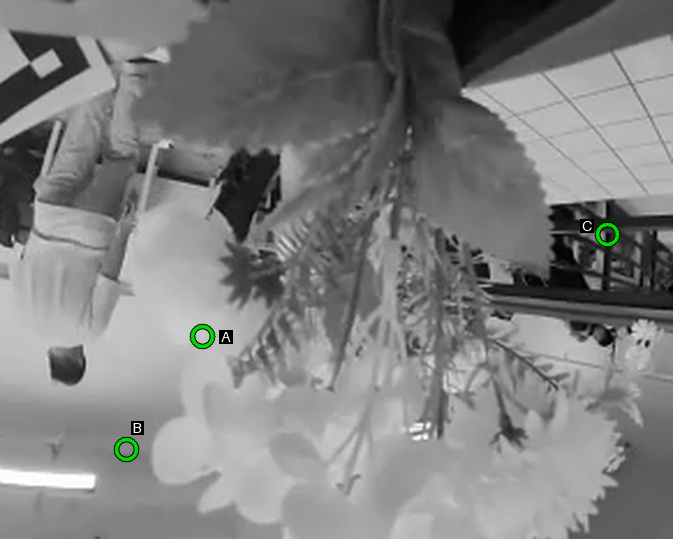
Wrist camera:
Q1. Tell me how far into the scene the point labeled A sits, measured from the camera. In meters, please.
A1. 0.081 metres or so.

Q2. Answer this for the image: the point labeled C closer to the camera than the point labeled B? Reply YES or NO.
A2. YES

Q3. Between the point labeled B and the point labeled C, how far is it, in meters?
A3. Roughly 5.069 metres.

